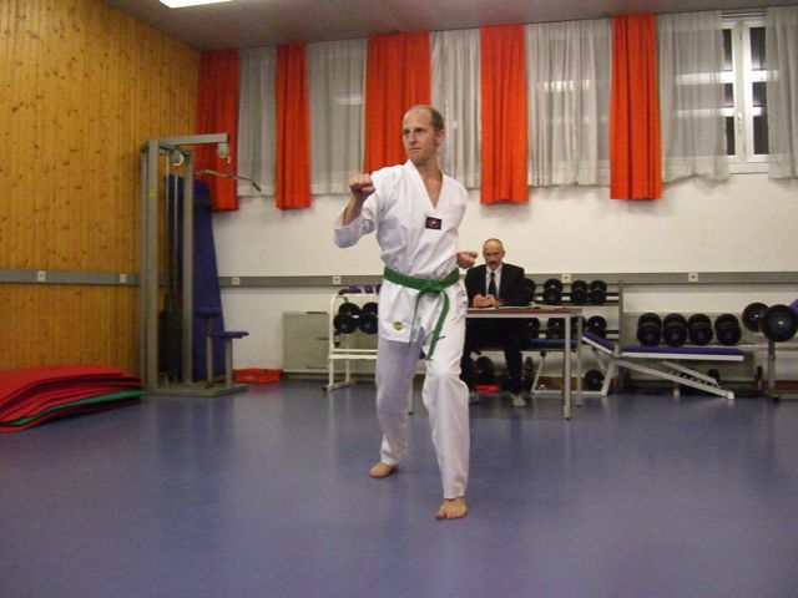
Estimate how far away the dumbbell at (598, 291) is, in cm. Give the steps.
Endpoints: (597, 279), (597, 305)
True size ≈ 22.0 cm
Size in the image = 305 - 279 = 26 px
Focal length ≈ 880 px
Depth = focal length × true size / size in the image = 880 × 22.0 / 26 = 744.6 cm
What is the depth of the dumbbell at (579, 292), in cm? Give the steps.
Endpoints: (579, 280), (579, 305)
True size ≈ 22.2 cm
Size in the image = 305 - 280 = 25 px
Depth = focal length × true size / size in the image = 880 × 22.2 / 25 = 781.4 cm
